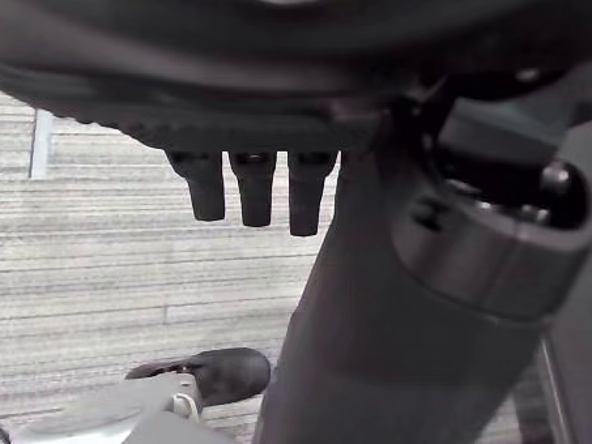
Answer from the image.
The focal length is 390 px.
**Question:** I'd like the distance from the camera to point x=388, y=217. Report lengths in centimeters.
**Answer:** 6.9 centimeters

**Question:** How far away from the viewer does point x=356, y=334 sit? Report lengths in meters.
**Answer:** 0.077 meters

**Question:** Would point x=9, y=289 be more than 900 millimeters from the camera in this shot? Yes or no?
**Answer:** no

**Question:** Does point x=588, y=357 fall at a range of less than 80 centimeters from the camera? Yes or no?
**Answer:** yes

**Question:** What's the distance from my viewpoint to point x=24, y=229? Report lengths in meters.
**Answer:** 0.593 meters

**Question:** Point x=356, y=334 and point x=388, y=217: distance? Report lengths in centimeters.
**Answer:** 2.5 centimeters

